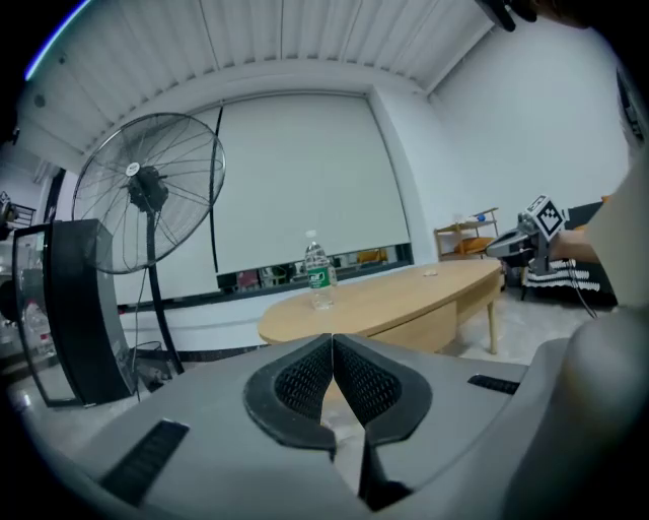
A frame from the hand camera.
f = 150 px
Is the table near 406,301 more than 50 centimeters from where the picture was taken? Write 1 for yes and 0 for no.
Answer: 0
distance from camera to the spot at 345,177? Use a full sentence.
Answer: The estimated depth of the spot at 345,177 from the camera is 128 centimeters.
What distance is the spot at 395,217 from the camera at? Use a full sentence.
Answer: The camera is separated from the spot at 395,217 by 136 centimeters.
